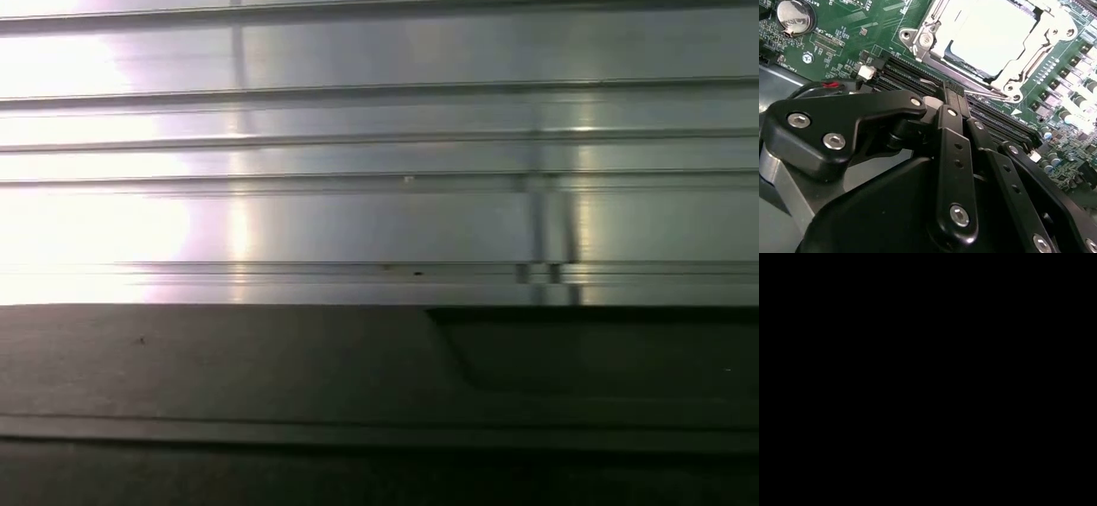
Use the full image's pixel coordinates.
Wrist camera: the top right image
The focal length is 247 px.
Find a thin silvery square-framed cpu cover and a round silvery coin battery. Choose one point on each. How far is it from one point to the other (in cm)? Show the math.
Thin silvery square-framed cpu cover: pixel (937, 9), depth ≈ 14.8 cm
Round silvery coin battery: pixel (794, 17), depth ≈ 15.0 cm
Offset across the image ≈ 8.8 cm
Depth offset = 15.0 - 14.8 = 0.2 cm
Straight-line distance = √(offset across the image² + depth offset²) = √(8.8² + 0.2²) = 8.8 cm
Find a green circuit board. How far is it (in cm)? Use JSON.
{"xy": [854, 27], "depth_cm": 16.0}
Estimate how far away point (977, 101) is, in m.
0.185
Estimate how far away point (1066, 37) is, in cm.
16.2
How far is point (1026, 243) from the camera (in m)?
0.065
